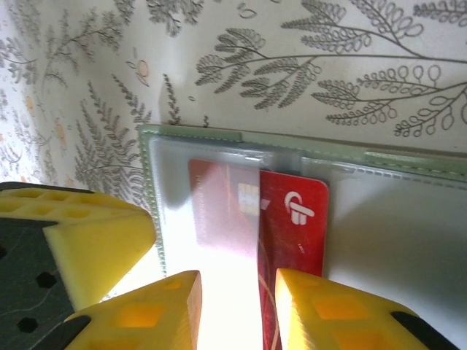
- Does going left move the gripper toward the card holder at 396,238? True or false?
= False
- Taking the red credit card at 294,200 as the fixed target, in which direction, right or left, must the card holder at 396,238 travel within the frame?
= left
